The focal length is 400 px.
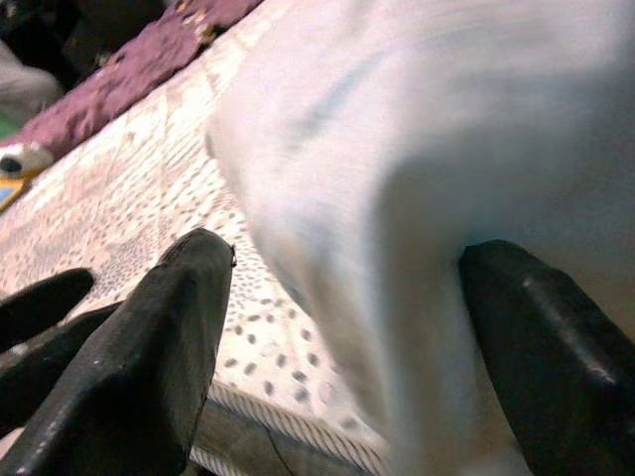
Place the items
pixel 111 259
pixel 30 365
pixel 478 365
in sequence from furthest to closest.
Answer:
pixel 111 259
pixel 30 365
pixel 478 365

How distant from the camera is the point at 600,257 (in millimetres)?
93

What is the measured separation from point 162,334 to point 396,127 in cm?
6.2

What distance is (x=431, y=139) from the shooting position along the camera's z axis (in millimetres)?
83

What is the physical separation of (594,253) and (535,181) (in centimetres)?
2.4

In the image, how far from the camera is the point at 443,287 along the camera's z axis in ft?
0.289

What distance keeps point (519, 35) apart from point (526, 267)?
57 millimetres

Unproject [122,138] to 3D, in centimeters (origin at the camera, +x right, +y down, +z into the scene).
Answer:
(-40.1, -19.8, 81.1)

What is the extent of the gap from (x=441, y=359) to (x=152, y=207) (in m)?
0.475

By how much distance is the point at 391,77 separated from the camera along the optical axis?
96mm

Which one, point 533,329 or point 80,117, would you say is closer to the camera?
point 533,329

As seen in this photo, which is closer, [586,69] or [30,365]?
[586,69]

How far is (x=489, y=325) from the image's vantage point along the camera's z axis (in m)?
0.083

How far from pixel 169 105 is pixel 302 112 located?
0.816 m

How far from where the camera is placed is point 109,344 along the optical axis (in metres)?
0.059

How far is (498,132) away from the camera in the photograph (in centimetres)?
8.4

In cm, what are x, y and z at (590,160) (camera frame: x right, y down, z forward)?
(5.9, -1.6, 8.7)

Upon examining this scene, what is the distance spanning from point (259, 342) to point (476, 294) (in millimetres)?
206

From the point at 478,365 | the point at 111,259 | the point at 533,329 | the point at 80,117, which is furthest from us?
the point at 80,117

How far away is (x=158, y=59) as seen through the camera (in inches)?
44.87

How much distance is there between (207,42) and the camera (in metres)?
1.076

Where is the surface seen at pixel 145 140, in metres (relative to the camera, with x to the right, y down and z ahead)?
(-0.321, -0.176, 0.736)

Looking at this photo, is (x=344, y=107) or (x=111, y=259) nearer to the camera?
(x=344, y=107)
